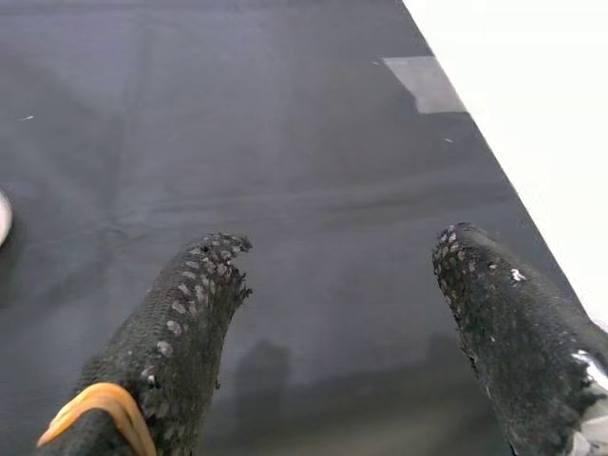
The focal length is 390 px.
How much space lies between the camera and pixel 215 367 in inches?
3.04

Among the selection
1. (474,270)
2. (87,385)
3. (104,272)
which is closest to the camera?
(87,385)

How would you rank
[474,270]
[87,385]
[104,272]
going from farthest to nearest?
[104,272] → [474,270] → [87,385]

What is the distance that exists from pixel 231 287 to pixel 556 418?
66mm

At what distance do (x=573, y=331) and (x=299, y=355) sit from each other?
0.146m

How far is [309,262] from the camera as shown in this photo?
0.736 ft

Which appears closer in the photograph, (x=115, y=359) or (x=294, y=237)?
(x=115, y=359)

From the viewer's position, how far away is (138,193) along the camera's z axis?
0.790 feet

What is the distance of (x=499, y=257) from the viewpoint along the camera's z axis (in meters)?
0.077

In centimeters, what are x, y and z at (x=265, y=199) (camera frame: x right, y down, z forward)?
(-2.5, -1.4, 24.9)

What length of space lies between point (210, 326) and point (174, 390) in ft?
0.057

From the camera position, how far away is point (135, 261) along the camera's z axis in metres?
0.215

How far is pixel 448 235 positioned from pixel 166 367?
0.225 ft

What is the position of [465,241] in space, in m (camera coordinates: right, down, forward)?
(0.036, 0.005, 0.087)

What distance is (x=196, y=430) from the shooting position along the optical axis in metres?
0.069

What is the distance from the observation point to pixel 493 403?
3.16 inches

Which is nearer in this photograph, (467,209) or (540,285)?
(540,285)

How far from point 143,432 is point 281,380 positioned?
13.4 cm

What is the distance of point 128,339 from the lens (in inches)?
2.43

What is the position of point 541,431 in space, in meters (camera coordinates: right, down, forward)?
(0.039, 0.035, 0.063)

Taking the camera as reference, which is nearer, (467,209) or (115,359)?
(115,359)

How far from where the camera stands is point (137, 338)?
0.202 ft
